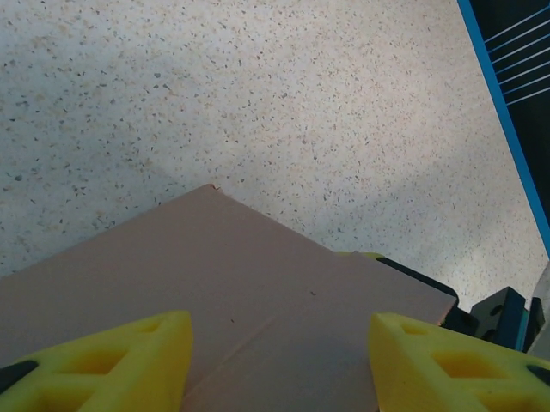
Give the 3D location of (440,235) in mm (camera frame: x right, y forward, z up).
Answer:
(188, 379, -34)

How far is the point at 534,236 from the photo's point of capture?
50.5 centimetres

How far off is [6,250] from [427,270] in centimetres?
35.8

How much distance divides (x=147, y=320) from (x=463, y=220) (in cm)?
42.1

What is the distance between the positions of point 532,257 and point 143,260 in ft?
1.825

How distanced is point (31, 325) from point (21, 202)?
89 mm

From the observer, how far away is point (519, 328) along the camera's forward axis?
140 millimetres

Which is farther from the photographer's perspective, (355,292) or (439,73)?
(439,73)

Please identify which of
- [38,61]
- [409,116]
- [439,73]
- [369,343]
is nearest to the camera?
[369,343]

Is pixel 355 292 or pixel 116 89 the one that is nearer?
pixel 355 292

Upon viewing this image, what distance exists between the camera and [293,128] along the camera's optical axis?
29.3cm

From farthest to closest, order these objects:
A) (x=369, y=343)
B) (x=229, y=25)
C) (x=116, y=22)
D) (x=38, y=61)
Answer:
(x=229, y=25), (x=116, y=22), (x=38, y=61), (x=369, y=343)

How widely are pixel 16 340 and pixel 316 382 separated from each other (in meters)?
0.107

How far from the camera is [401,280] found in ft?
0.454

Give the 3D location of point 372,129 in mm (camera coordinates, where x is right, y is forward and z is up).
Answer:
(102, 349, 80)

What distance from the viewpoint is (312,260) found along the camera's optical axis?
15.3 cm

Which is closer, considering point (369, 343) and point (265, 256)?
point (369, 343)

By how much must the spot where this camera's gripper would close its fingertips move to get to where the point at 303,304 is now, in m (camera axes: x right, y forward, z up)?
(0.010, 0.038, -0.004)

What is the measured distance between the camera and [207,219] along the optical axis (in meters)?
0.181

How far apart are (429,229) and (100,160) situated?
1.079 feet

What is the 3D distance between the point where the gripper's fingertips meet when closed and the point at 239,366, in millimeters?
26

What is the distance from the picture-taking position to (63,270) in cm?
15.2

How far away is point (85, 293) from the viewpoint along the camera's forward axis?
13.7cm

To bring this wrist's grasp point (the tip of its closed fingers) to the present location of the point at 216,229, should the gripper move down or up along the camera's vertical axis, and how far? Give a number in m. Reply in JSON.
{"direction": "up", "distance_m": 0.022}

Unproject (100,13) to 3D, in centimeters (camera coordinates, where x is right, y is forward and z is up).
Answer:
(-11.7, 22.2, 12.9)

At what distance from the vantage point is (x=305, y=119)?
302 mm

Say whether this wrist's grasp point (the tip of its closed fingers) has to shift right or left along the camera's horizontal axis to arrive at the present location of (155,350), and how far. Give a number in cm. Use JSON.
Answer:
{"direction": "left", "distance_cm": 2.6}
